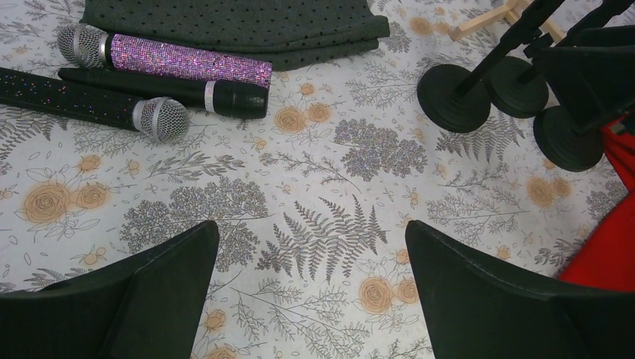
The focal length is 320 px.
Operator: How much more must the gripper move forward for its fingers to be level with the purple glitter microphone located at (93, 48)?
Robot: 26.2 cm
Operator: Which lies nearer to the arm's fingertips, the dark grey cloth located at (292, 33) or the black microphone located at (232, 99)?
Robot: the black microphone
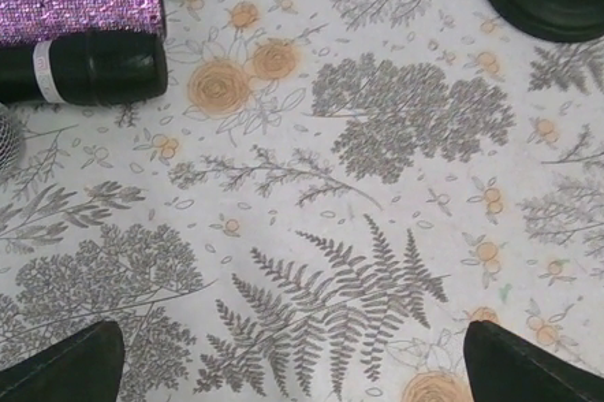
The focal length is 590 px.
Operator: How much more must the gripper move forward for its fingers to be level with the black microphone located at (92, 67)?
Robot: 21.4 cm
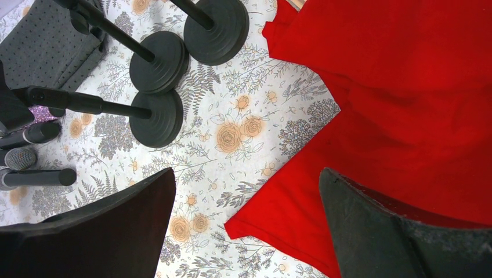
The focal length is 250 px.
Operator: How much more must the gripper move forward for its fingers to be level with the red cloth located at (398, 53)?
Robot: 11.2 cm
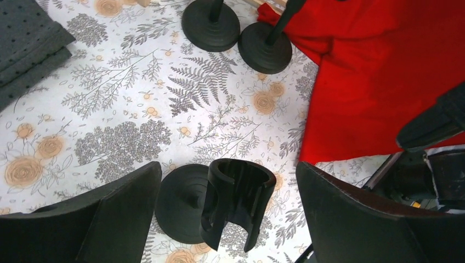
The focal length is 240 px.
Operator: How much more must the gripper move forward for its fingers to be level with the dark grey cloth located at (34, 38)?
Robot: 22.7 cm
